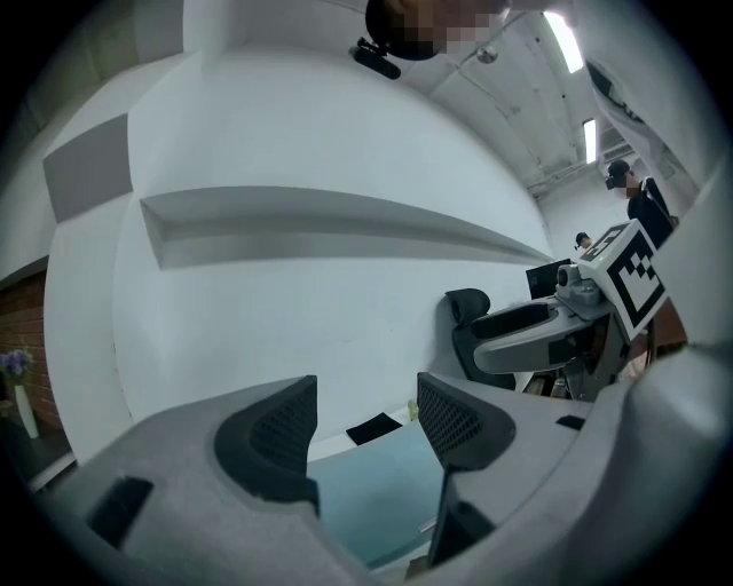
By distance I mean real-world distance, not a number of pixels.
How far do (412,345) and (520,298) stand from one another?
1549mm

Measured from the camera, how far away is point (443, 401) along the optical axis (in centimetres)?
6.4

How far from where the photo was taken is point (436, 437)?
0.07m

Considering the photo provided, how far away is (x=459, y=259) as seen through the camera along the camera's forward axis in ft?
3.17

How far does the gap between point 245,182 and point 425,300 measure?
78.9cm

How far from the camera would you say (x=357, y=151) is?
529 millimetres

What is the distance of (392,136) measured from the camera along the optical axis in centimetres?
65.0

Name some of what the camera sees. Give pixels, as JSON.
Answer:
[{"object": "mat", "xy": [378, 491]}]

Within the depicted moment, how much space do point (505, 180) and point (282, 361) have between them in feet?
9.12

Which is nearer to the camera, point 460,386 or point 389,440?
point 460,386

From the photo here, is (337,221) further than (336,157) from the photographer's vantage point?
Yes

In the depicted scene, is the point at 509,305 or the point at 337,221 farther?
the point at 509,305

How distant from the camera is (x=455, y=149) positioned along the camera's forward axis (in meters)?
0.98

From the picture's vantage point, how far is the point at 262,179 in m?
0.37

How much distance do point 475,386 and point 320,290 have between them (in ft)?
1.78

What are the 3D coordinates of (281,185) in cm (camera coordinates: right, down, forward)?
(-22.6, -27.6, 38.7)

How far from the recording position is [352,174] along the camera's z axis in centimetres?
49.6

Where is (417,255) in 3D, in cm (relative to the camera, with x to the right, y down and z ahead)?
(24.0, -16.5, 79.5)
